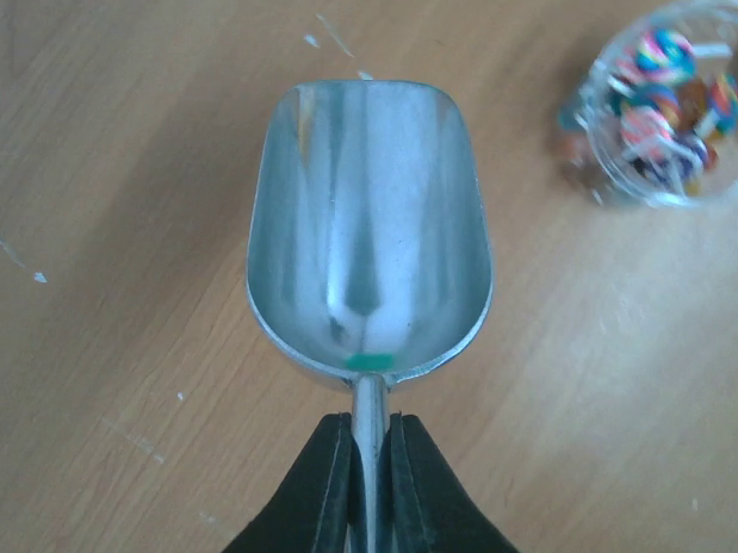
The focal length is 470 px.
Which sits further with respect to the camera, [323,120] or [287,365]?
[287,365]

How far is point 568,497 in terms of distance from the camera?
261 mm

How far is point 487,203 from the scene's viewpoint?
0.828ft

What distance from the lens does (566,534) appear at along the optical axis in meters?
0.262

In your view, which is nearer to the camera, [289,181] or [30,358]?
[289,181]

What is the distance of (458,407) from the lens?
261 mm

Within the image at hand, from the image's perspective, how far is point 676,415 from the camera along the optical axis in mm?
254

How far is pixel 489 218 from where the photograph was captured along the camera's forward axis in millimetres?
253

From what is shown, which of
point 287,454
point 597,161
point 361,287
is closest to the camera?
point 361,287

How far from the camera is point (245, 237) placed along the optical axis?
0.262 meters

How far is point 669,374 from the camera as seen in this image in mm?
253

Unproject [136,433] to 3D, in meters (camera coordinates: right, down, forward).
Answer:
(-0.138, 0.093, 0.275)

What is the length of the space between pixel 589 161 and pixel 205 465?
10.86 inches

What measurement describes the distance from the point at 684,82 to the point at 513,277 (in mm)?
119

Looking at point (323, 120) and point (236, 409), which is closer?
point (323, 120)

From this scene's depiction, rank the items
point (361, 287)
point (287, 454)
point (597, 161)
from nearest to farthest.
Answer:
point (361, 287) → point (597, 161) → point (287, 454)

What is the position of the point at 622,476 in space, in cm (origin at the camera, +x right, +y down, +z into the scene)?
(14.2, 11.1, 25.8)

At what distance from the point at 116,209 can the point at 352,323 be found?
202 millimetres

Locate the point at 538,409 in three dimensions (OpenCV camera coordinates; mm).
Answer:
(94, 74, 258)

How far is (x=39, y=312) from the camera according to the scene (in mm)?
273

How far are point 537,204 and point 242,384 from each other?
19.3 centimetres

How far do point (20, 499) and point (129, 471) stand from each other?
7.3 cm

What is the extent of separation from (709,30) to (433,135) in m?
0.203
